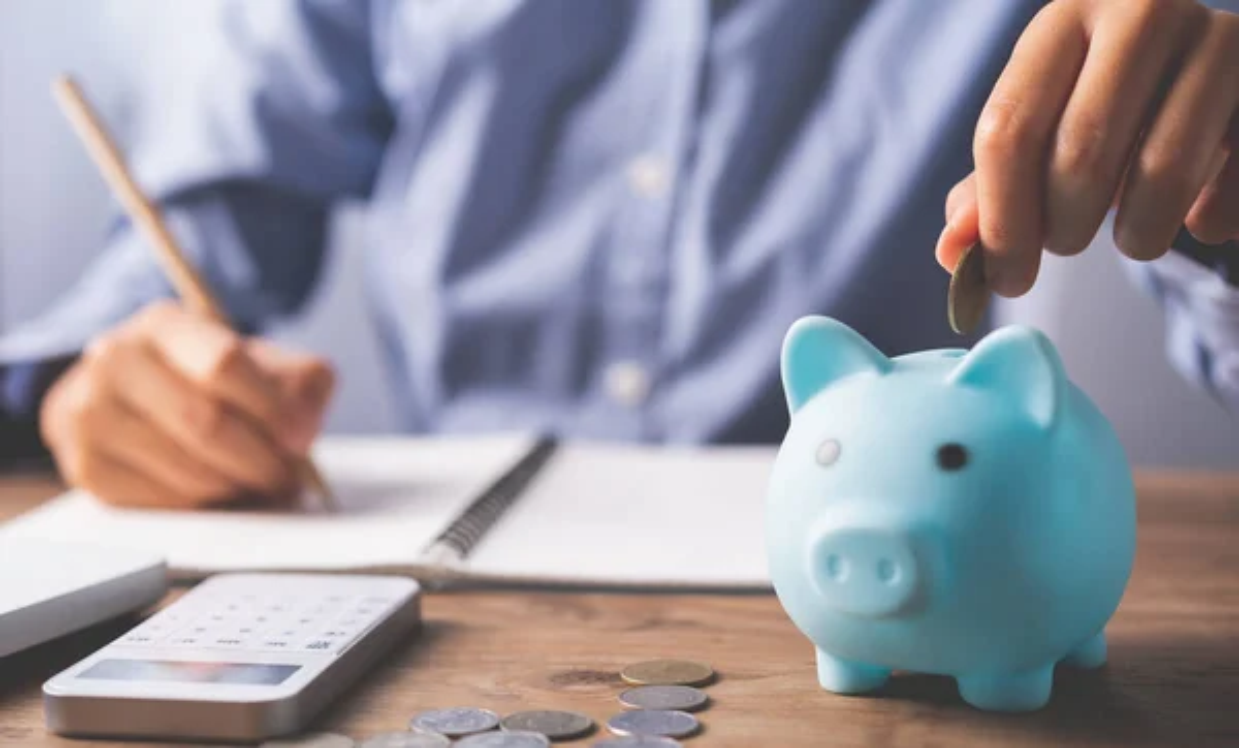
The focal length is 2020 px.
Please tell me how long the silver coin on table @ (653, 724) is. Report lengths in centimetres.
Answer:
Approximately 2.2 centimetres.
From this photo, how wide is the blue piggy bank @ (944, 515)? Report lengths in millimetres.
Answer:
It's about 104 millimetres across.
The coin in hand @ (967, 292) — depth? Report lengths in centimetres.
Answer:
Depth: 50.8 centimetres.
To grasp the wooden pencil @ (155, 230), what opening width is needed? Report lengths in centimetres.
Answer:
Somewhere near 0.8 centimetres.
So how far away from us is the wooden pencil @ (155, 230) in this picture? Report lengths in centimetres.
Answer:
75.0 centimetres or so.
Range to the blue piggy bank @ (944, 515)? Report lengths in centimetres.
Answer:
46.5 centimetres from the camera.
